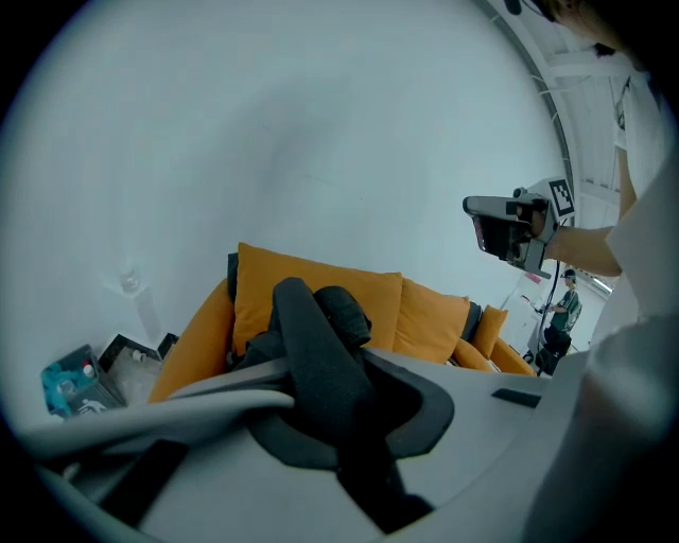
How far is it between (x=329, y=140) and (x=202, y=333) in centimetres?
61.7

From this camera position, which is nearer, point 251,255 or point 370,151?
point 251,255

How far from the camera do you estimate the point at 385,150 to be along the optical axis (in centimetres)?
45.3

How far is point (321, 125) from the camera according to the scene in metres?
0.378

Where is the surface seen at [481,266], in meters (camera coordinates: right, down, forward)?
(0.861, -0.025, 0.800)

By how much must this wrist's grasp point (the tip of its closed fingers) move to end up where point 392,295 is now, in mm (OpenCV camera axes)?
(164, 30, 412)

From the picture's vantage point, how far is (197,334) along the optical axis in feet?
0.892

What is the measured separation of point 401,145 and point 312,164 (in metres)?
0.324

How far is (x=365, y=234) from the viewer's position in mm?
556

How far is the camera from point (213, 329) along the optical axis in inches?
12.20

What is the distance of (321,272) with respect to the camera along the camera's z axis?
44.1 centimetres

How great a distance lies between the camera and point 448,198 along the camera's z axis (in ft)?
1.937

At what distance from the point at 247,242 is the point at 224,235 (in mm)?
81

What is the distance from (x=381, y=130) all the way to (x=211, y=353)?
782 mm

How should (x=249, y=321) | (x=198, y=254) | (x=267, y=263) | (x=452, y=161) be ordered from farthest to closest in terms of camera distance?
1. (x=452, y=161)
2. (x=198, y=254)
3. (x=267, y=263)
4. (x=249, y=321)

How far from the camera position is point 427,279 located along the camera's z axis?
2.283ft

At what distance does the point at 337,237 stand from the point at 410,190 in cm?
32.6

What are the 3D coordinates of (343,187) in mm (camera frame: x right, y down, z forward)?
(7, -268, 477)

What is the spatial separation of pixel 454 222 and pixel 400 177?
36.3 centimetres

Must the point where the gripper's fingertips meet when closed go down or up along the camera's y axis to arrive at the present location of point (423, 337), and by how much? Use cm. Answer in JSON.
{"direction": "down", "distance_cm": 21.9}

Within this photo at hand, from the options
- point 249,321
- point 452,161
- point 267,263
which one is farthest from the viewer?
point 452,161

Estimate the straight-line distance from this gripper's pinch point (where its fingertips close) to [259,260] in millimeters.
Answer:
357

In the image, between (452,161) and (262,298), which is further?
(452,161)

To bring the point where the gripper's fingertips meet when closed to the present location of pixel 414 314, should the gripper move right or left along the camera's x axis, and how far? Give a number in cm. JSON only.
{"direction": "right", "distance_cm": 26.6}

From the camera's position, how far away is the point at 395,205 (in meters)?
0.542

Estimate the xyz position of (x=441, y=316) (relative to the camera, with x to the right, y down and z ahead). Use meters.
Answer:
(0.432, 0.197, 0.606)

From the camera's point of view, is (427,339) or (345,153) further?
(427,339)
